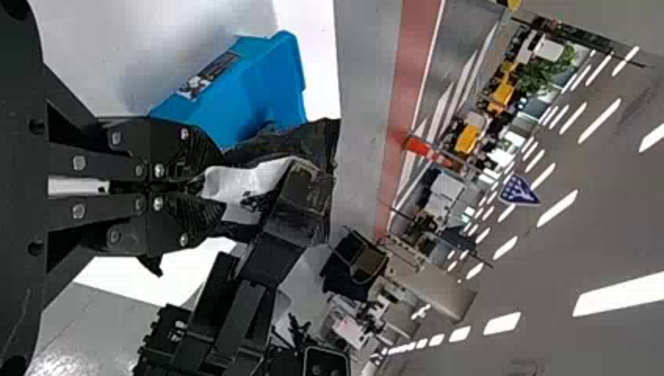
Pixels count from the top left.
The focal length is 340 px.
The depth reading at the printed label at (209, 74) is 0.42 meters.
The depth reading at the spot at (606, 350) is 2.75 meters.
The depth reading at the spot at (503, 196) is 4.35 meters.
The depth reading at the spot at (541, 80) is 8.72 meters.
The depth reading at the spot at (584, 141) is 5.90 meters.
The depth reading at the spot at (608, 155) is 4.84 meters.
